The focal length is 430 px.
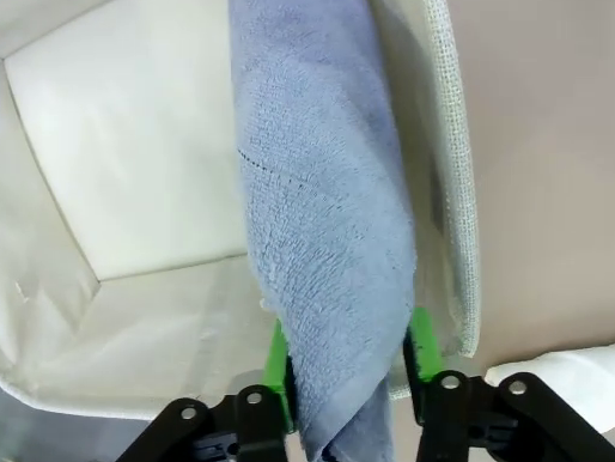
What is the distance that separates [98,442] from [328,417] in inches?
105.19

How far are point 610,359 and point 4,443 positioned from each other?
3749mm

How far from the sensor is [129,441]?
2.076 meters

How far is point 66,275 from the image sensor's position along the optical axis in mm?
292

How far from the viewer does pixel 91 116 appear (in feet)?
0.871

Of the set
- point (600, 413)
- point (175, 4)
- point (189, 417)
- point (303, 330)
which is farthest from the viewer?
point (600, 413)

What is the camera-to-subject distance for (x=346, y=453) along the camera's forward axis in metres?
0.115

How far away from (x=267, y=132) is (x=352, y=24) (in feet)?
0.191

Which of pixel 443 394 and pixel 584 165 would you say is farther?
pixel 584 165

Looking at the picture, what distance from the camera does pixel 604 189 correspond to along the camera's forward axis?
27.3 cm

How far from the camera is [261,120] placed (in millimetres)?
139

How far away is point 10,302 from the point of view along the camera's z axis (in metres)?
0.237

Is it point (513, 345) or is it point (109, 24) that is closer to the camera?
point (109, 24)

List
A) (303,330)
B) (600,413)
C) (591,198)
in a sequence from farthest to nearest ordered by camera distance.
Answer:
1. (600,413)
2. (591,198)
3. (303,330)

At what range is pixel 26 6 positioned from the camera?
0.522 ft

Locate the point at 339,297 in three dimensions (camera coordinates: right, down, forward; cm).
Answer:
(0.9, 1.9, 12.1)

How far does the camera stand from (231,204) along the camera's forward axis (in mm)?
294

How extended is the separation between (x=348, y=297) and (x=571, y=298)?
0.298 meters

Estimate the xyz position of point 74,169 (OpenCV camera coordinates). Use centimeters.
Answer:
(-17.0, -4.4, 28.4)

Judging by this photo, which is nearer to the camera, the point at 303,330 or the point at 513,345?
the point at 303,330

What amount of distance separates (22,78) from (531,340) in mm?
467

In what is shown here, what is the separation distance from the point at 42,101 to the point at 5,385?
0.197 meters

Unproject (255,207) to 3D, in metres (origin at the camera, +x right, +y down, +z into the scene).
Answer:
(-0.016, -0.007, 0.136)
